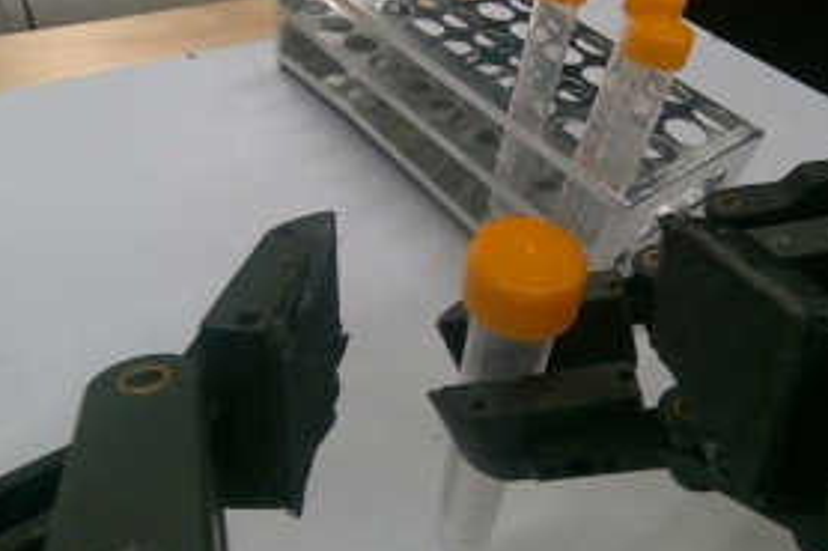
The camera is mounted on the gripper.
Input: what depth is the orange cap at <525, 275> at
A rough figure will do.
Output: 11 cm or so.
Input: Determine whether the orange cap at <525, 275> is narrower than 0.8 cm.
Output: Nope
